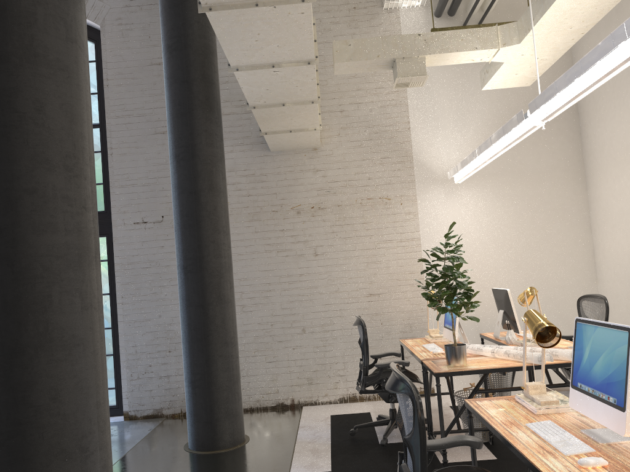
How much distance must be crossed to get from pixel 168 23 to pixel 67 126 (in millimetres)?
3519

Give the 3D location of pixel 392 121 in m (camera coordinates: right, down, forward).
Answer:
(0.92, -1.45, 6.46)

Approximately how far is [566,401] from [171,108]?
4.11m

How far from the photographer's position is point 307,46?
3.58m

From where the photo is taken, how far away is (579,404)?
2.44 m

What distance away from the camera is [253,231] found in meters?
6.43

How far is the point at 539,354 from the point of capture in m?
3.82

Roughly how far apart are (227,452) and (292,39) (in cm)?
350

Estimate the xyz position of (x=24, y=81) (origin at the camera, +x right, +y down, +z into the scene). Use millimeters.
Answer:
(-1053, -592, 1981)

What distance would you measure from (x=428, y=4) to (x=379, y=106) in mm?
1366

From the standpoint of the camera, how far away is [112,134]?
654 cm

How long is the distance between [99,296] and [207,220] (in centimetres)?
289

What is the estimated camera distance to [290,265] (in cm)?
640

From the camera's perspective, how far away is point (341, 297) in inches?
251

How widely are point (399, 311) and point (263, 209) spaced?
1992mm

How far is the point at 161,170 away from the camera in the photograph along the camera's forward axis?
6.50 metres

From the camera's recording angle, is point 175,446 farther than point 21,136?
Yes

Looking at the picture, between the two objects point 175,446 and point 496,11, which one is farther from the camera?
point 496,11

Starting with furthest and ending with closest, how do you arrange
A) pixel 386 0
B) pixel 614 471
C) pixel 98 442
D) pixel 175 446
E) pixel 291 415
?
pixel 386 0, pixel 291 415, pixel 175 446, pixel 98 442, pixel 614 471

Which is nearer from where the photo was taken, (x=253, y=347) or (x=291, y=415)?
(x=291, y=415)

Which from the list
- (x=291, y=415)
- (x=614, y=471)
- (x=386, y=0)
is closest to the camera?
(x=614, y=471)

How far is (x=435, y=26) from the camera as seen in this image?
6510 millimetres

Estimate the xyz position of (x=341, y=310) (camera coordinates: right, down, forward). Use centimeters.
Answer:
(30, 77, 636)
